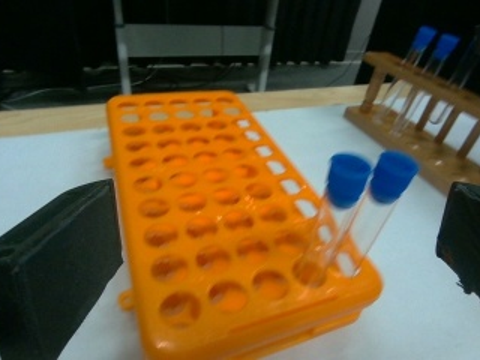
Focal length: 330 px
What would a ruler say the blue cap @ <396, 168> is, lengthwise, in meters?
0.023 meters
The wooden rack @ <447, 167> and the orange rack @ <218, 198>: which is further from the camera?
the wooden rack
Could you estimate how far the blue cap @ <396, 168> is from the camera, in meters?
0.133 meters
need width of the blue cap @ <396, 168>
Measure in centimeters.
1.5 centimeters
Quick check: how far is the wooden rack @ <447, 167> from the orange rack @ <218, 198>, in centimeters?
26.1 centimeters
